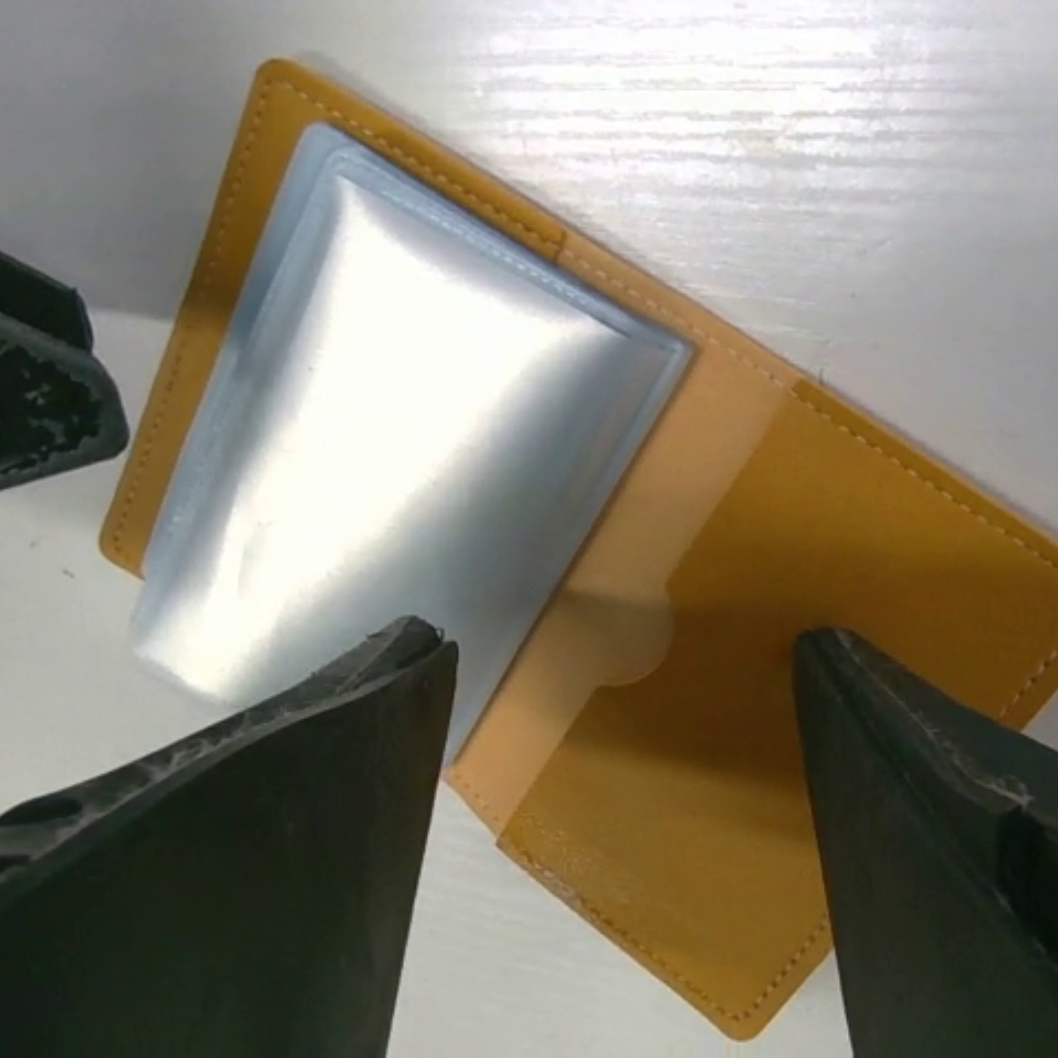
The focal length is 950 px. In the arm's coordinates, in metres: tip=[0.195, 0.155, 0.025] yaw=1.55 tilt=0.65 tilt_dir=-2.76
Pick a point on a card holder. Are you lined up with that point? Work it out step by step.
Card holder: at (790, 527)
Where the gripper would land if lowered vertically: (654, 597)
Error right in the picture ≈ 0.024 m
Error up in the picture ≈ 0.014 m
Picture right, in the arm's axes = (cos(yaw), sin(yaw)) = (cos(1.55), sin(1.55)) = (0.021, 1.000)
Picture up, in the arm's axes = (-sin(yaw), cos(yaw)) = (-1.000, 0.021)
Move = error right × picture right + error up × picture up = 0.024 × (0.021, 1.000) + 0.014 × (-1.000, 0.021) = (-0.013, 0.024) m
New position = tip + move = (0.195, 0.155) + (-0.013, 0.024) = (0.182, 0.179) m
Distance to move = √((-0.013)² + 0.024²) = 0.027 m
Lined up (within 0.02 m)? 0.027 ≥ 0.02, so no
